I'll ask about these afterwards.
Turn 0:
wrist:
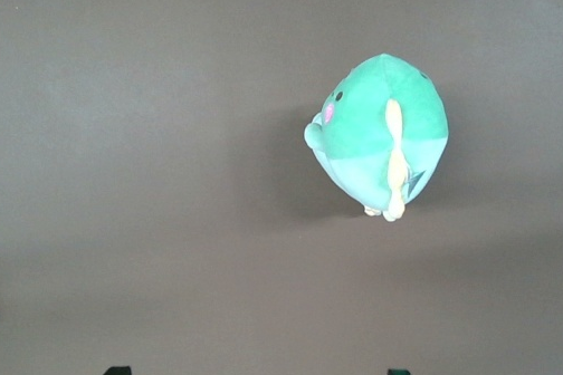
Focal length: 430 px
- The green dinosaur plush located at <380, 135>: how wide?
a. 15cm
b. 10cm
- b. 10cm
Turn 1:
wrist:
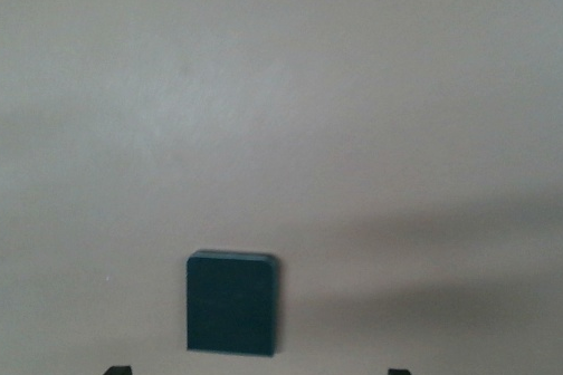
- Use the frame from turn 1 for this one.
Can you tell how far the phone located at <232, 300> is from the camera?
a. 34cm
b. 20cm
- a. 34cm
